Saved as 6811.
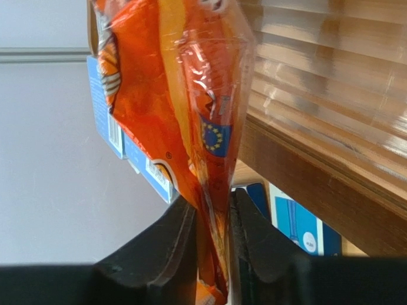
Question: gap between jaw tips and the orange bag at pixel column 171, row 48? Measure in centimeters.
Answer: 6.2 cm away.

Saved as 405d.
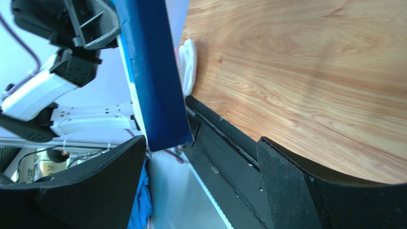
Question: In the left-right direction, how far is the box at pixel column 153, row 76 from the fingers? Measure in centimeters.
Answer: My estimate is 3.1 cm left.

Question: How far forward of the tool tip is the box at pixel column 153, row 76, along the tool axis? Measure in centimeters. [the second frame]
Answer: Approx. 2.4 cm.

